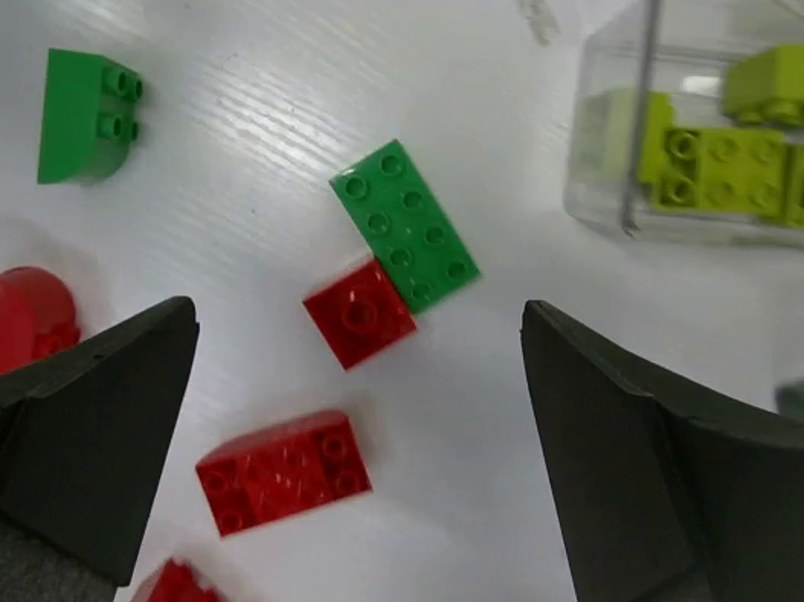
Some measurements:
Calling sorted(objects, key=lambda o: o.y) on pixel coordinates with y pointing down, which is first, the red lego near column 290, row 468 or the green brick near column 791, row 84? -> The green brick.
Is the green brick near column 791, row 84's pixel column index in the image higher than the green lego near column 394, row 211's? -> Yes.
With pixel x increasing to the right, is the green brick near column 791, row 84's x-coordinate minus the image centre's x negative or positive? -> Positive.
